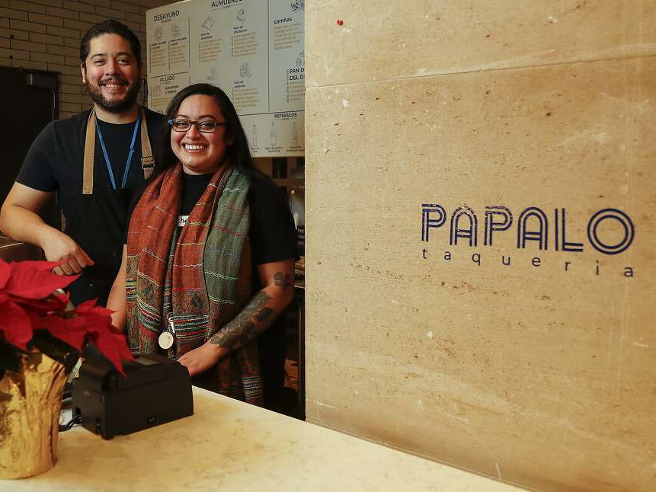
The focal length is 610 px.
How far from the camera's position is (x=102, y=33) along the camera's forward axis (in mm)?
2475

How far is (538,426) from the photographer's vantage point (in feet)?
3.23

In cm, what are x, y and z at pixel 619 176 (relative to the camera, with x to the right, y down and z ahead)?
(42, -10, 88)

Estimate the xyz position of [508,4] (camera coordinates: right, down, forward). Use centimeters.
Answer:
(28, -38, 95)

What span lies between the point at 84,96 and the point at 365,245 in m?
6.05

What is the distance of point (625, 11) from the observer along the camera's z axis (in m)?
0.86

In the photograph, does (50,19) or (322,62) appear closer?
(322,62)

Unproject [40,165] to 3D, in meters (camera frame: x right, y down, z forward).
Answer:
(-1.19, -0.33, 2.51)

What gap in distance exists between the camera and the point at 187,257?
2031mm

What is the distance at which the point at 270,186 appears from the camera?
6.99 ft

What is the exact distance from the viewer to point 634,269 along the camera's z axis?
88 cm

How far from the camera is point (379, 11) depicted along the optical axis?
43.0 inches

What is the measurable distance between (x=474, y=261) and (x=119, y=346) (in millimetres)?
587

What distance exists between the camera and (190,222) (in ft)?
6.75

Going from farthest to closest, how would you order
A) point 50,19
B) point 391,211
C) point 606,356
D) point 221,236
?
point 50,19 > point 221,236 > point 391,211 > point 606,356

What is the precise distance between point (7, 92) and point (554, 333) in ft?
19.8

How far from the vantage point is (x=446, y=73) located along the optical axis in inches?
40.2

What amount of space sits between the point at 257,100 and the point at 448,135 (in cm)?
218

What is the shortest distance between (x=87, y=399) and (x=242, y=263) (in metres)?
0.94

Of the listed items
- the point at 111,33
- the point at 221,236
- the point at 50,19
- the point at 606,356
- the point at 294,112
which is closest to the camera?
the point at 606,356

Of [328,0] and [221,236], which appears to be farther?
[221,236]

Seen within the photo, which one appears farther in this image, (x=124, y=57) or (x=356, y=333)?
(x=124, y=57)

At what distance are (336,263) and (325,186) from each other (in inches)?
6.0
